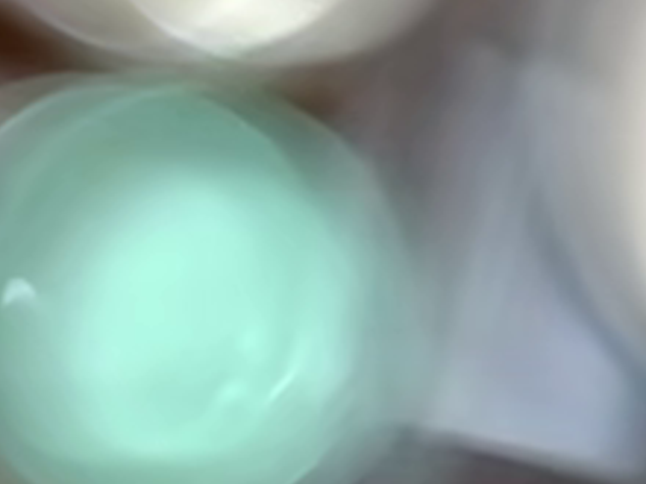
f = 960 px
Operator: What's the depth of the point at <638, 89> in this frame in millimeters? Format: JSON
Robot: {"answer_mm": 282}
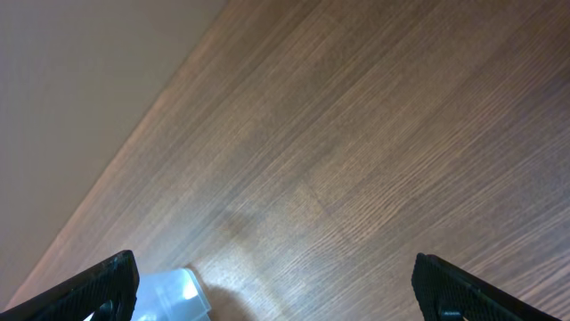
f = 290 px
Operator: What's the depth of the point at <204, 184> in this frame in millimeters? Format: JSON
Robot: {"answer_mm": 425}
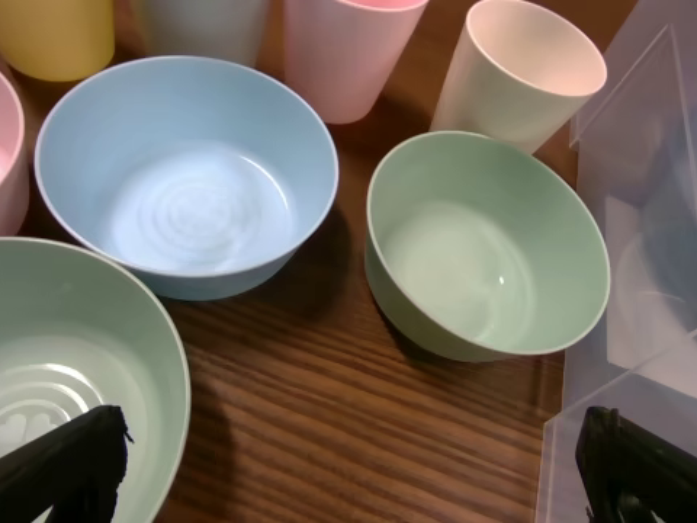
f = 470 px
Operator: What's the depth of the point at <153, 141> in this frame in millimeters? Format: JSON
Robot: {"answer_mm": 242}
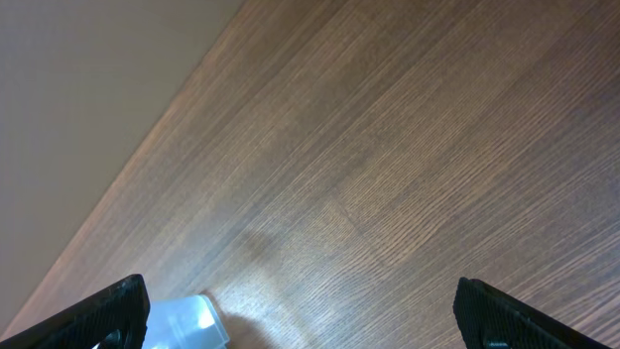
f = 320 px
Operator: What's the depth of the point at <614, 174> in this frame in millimeters? Format: JSON
Robot: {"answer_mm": 257}
